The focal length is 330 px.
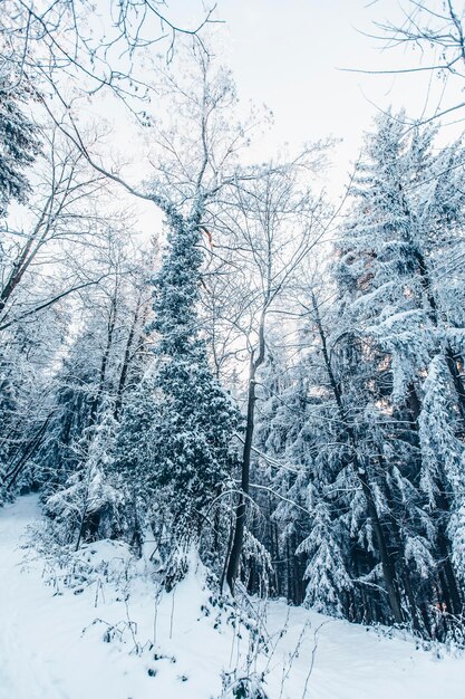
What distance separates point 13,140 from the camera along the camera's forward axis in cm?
912

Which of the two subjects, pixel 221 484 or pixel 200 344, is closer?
pixel 221 484

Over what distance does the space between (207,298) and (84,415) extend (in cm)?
1591

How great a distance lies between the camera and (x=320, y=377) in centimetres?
1387

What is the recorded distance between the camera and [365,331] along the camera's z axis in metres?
8.91

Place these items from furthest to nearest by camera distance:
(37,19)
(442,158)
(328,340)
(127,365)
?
(127,365), (328,340), (442,158), (37,19)

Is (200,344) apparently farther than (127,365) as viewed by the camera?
No

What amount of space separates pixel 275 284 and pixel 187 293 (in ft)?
10.3

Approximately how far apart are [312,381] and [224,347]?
4.14 metres

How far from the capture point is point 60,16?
1961 millimetres

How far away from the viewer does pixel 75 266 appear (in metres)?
8.88

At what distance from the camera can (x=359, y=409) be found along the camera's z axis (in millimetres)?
11102

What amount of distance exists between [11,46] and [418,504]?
53.2ft

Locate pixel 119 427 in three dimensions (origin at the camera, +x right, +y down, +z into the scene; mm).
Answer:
(-3238, 2228, 9609)

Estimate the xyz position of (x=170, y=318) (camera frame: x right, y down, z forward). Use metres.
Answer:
(-1.99, -0.98, 10.64)

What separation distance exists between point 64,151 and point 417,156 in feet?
32.5

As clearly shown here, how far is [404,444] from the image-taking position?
43.0 feet

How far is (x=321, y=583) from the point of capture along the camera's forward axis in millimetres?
12664

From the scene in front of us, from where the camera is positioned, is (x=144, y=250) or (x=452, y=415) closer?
(x=452, y=415)

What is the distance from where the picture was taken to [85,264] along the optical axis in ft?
31.9

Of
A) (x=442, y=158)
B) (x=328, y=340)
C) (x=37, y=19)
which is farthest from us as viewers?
(x=328, y=340)

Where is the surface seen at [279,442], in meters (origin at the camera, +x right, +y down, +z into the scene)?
(2.55, 5.08, 18.22)

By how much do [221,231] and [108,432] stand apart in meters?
8.20
